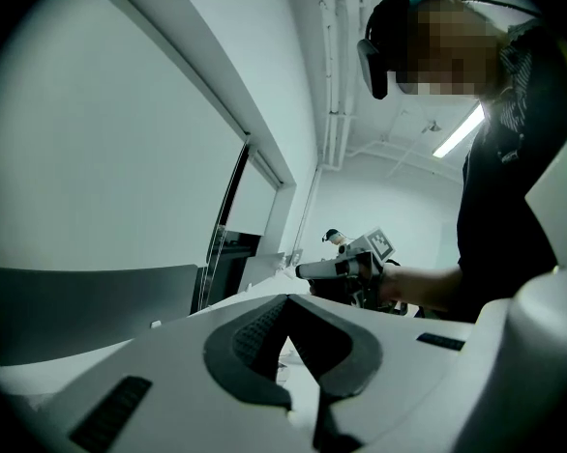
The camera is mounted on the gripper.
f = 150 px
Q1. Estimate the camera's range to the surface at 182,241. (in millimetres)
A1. 604 millimetres

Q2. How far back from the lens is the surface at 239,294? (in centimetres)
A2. 85.0 centimetres

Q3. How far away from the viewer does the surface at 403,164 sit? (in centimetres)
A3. 239.7 centimetres

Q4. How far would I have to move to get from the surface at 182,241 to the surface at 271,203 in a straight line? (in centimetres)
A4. 108.6 centimetres

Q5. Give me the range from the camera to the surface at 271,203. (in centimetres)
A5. 158.3 centimetres

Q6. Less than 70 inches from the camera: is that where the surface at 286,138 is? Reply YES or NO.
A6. YES

